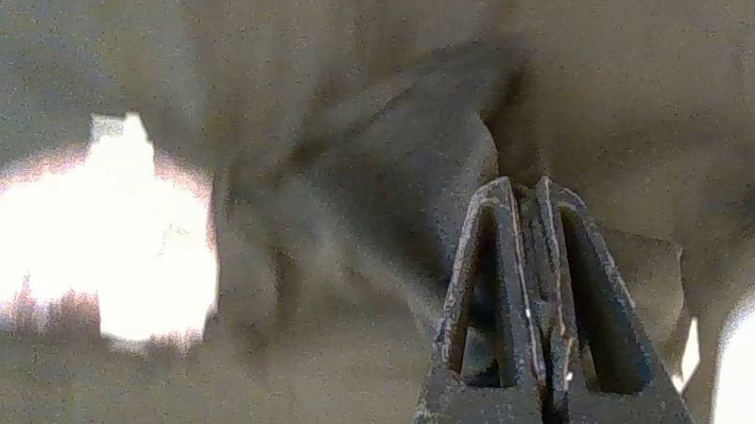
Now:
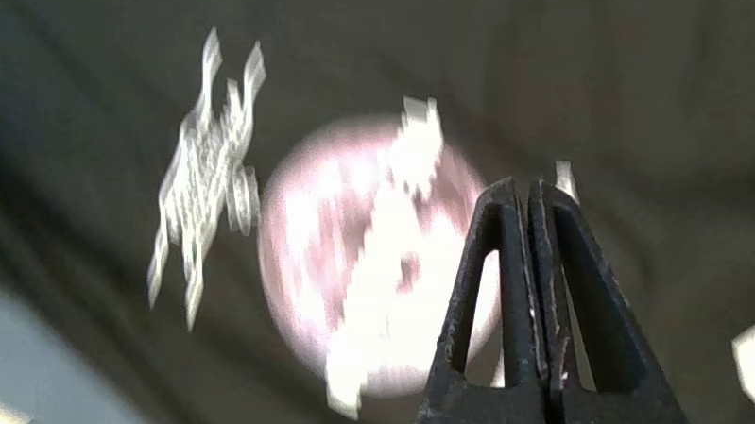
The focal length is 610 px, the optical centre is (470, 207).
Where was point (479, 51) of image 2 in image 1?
[172, 23]
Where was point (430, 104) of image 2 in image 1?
[130, 118]
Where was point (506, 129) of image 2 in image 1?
[246, 132]
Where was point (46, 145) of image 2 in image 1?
out of view
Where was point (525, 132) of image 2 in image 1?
[274, 130]
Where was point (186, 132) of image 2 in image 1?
out of view
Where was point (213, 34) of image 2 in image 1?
out of view
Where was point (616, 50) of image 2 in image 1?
out of view
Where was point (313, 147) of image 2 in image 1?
out of view
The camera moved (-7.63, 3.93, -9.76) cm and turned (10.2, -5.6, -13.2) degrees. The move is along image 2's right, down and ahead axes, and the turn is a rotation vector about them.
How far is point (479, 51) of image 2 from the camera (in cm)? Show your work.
Same point in image 1: (172, 23)
Lens distortion: small
With the camera's turn undone = (172, 23) rotated by (-10.2, 5.6, 13.2) degrees = (287, 90)
Shift in x = 287 - 479 = -192 px
Pixels from centre = 287 - 470 = -183 px
Depth = (focal length × move right - pixels from centre × move ahead) / shift = (610 × (-7.63) - (-183) × (-9.76)) / (-192) = (-4654.3 - 1786.08) / (-192) = -6440.38 / (-192) = 33.5 cm
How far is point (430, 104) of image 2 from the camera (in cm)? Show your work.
Same point in image 1: (130, 118)
Lens distortion: small
With the camera's turn undone = (130, 118) rotated by (-10.2, 5.6, 13.2) degrees = (225, 164)
Shift in x = 225 - 430 = -205 px
Pixels from centre = 225 - 470 = -245 px
Depth = (focal length × move right - pixels from centre × move ahead) / shift = (610 × (-7.63) - (-245) × (-9.76)) / (-205) = (-4654.3 - 2391.2) / (-205) = -7045.5 / (-205) = 34.4 cm
